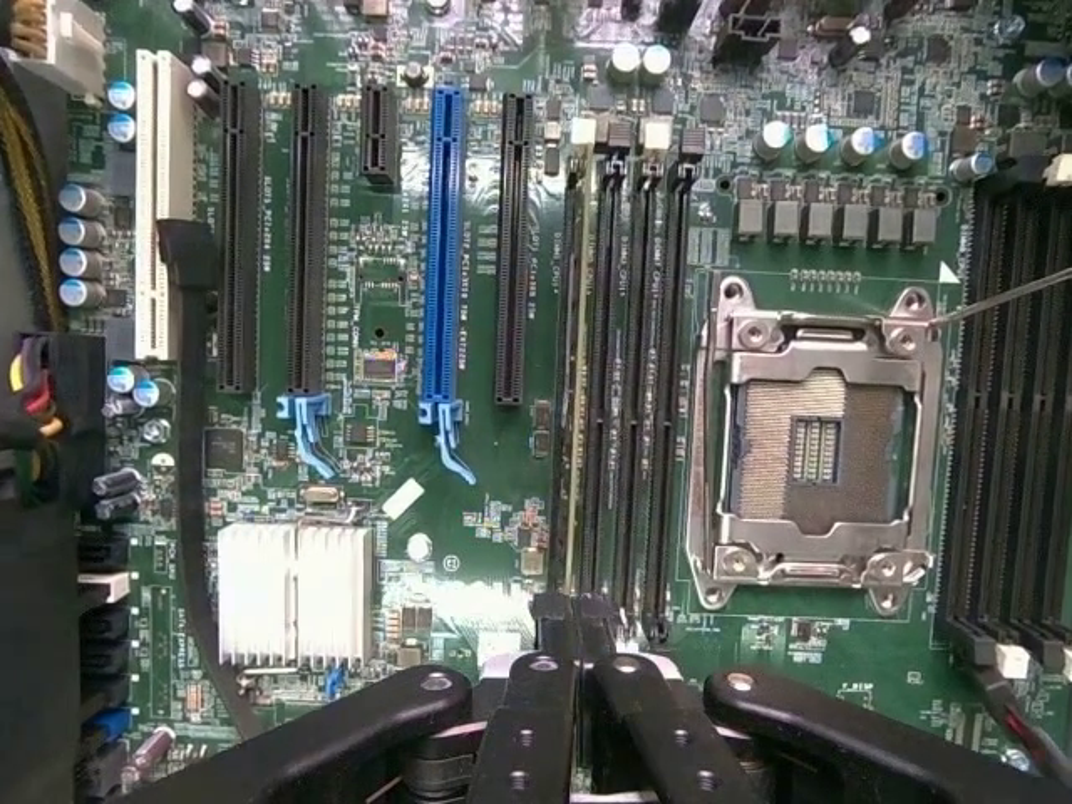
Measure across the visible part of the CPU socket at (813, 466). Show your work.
Actual size ≈ 8.3 cm
Edges: (807, 585), (821, 316)
Size in the image = √((821 - 807)² + (585 - 316)²) = 269 px
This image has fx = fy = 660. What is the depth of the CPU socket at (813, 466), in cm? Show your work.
Distance = focal length · actual size / size in the image = 660 · 8.3 / 269 = 20.4 cm
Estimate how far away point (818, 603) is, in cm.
20.9
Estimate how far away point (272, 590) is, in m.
0.196
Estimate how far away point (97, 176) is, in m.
0.198
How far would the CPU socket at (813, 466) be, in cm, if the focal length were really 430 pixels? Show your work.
Distance = focal length · actual size / size in the image = 430 · 8.3 / 269 = 13.3 cm
